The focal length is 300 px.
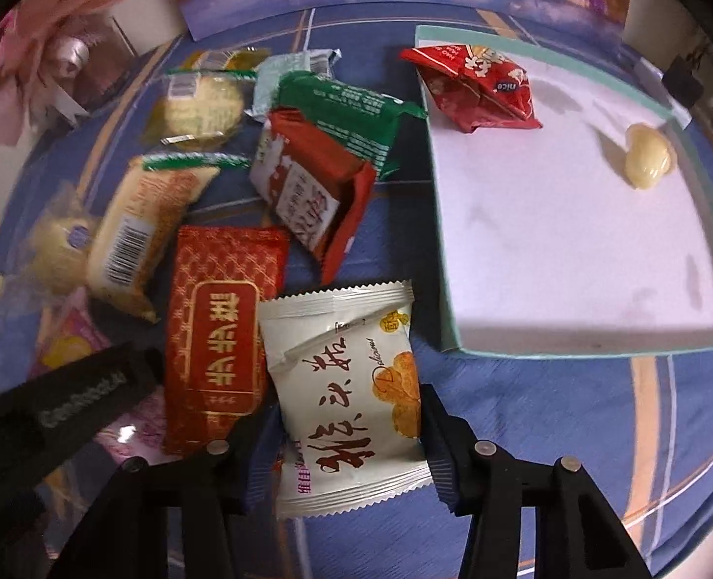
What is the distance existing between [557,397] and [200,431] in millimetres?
165

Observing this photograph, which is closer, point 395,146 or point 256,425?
point 256,425

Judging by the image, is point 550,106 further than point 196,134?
Yes

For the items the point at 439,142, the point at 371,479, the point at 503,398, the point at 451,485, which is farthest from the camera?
the point at 439,142

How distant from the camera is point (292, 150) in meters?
0.117

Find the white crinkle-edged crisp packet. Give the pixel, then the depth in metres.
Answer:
(347, 386), 0.099 metres

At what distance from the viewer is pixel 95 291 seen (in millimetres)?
121

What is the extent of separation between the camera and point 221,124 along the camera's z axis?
143mm

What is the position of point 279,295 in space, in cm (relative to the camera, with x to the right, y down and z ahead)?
(-3.4, 0.2, 13.1)

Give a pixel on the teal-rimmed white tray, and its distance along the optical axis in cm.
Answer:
(563,240), 13.5 cm

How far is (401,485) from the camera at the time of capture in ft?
0.295

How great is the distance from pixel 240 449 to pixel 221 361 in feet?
0.162

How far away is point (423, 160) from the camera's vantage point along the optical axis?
156mm

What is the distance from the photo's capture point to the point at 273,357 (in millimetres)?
109

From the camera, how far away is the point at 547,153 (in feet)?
0.494

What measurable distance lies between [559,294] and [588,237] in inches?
1.79

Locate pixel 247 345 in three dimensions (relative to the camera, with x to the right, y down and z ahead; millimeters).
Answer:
(-45, 23, 117)

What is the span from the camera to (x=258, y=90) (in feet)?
0.510

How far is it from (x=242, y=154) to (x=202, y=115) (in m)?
0.038
